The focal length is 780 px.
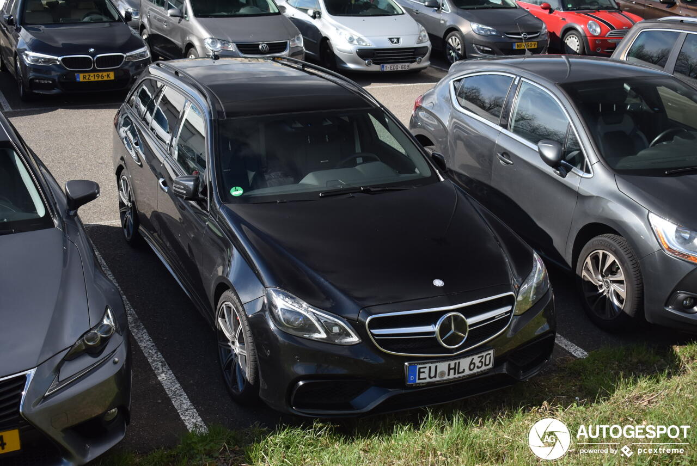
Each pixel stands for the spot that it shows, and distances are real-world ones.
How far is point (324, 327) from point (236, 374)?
868mm

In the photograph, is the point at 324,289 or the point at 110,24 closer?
the point at 324,289

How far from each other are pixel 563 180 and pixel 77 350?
3.75 meters

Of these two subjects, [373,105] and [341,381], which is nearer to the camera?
[341,381]

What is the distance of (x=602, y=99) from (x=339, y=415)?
3.50 meters

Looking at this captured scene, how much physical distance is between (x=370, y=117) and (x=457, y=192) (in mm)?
904

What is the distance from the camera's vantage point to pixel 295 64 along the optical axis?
21.7 ft

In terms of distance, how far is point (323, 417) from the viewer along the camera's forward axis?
421cm

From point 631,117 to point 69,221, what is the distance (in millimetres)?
4192

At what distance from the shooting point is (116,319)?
4117 mm

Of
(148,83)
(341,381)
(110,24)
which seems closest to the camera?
(341,381)

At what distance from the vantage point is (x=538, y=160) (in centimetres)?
616

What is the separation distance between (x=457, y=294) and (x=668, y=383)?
1.62 metres

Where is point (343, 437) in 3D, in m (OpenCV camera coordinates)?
(-0.03, 1.13, 4.29)

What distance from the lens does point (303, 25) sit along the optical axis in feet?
47.9

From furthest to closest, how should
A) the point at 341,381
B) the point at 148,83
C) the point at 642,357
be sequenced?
the point at 148,83
the point at 642,357
the point at 341,381

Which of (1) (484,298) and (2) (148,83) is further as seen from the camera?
(2) (148,83)

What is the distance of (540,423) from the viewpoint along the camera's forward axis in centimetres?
440

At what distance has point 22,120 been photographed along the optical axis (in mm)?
11203

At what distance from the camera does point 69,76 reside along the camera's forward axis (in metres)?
11.6

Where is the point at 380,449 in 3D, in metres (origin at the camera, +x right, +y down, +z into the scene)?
(0.17, 1.15, 4.14)

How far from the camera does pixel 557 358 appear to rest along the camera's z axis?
5238mm

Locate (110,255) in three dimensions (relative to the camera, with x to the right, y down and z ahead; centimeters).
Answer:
(-207, 20, 677)
